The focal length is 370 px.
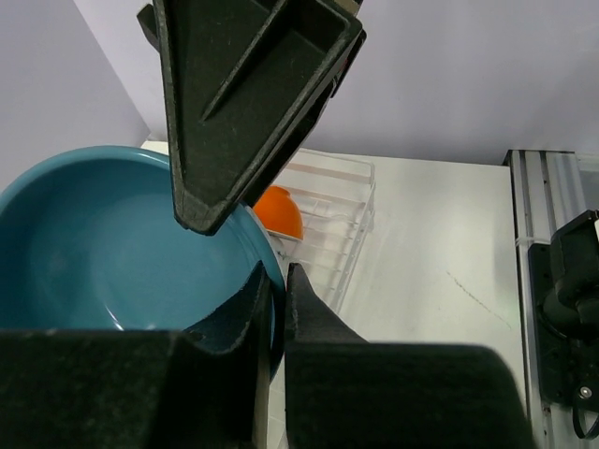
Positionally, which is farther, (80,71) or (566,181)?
(80,71)

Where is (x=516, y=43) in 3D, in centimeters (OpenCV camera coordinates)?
(28.4, -23.9, 47.1)

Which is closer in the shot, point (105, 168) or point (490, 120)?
point (105, 168)

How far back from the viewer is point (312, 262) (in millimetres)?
527

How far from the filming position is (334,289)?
0.496 meters

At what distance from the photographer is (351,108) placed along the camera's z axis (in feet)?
1.991

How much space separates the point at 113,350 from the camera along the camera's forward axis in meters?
0.033

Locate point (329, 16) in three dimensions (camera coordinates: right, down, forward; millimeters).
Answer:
(9, -62, 108)

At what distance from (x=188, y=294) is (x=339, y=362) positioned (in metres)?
0.149

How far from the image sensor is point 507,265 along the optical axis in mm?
478

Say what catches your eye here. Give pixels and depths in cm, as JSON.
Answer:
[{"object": "bowl", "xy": [112, 243], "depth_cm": 16.6}]

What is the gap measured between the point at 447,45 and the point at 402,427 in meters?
0.567

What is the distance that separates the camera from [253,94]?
0.113 m

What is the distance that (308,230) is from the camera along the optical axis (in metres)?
0.563

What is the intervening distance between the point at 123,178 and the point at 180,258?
4.4 centimetres

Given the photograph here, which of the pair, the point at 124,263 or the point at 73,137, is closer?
the point at 124,263

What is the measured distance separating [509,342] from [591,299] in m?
0.123

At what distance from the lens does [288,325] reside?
84mm
